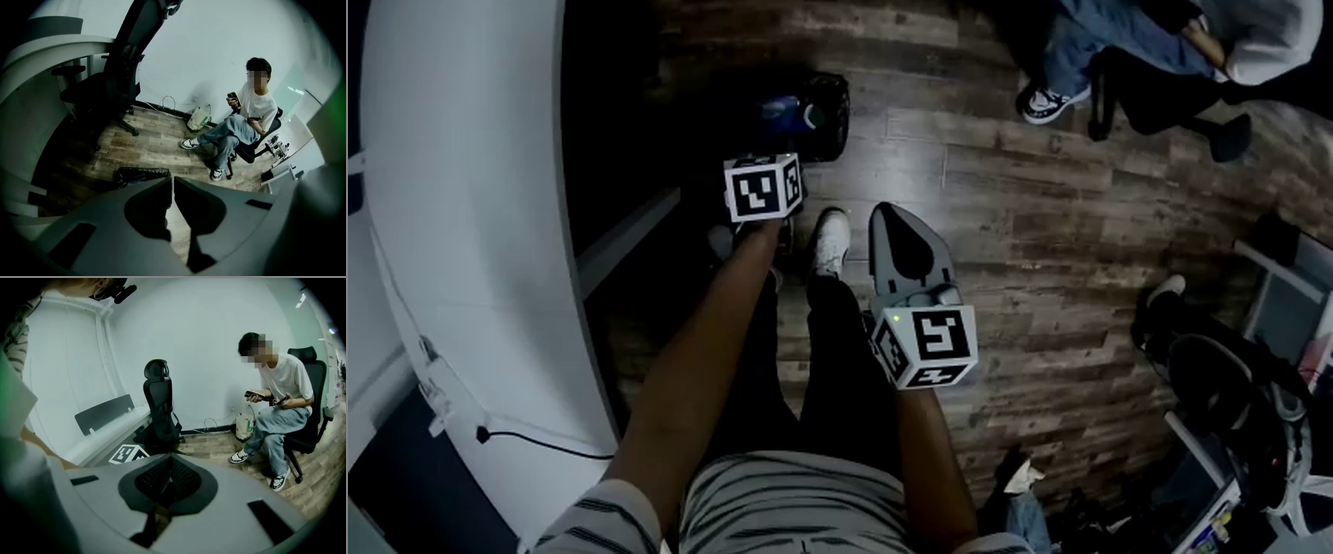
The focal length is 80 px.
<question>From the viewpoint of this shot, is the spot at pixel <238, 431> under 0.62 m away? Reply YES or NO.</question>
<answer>NO.</answer>
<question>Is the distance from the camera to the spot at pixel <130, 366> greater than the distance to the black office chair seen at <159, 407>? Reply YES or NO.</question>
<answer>YES.</answer>
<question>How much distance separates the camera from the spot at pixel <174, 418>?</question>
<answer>0.908 m.</answer>
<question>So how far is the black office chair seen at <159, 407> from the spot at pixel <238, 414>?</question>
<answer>1.144 m.</answer>
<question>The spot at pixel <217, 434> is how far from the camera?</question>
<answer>1.215 m.</answer>
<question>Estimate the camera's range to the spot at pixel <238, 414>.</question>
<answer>1.037 m.</answer>
